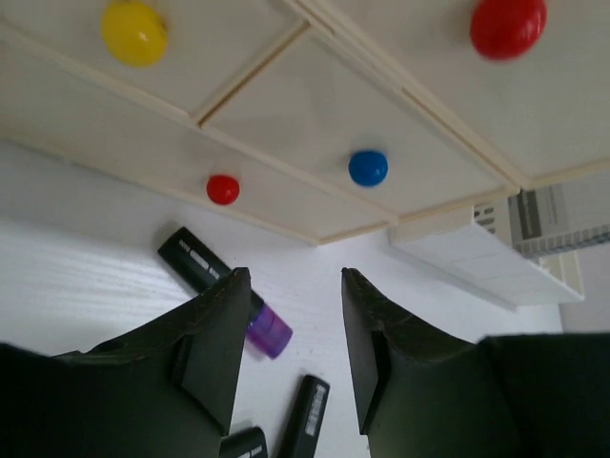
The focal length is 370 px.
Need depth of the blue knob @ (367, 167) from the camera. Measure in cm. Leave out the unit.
17.7
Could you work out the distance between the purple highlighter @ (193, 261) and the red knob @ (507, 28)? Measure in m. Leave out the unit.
0.189
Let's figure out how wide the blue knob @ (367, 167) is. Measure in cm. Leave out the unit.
1.8
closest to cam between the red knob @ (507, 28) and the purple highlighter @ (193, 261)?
red knob
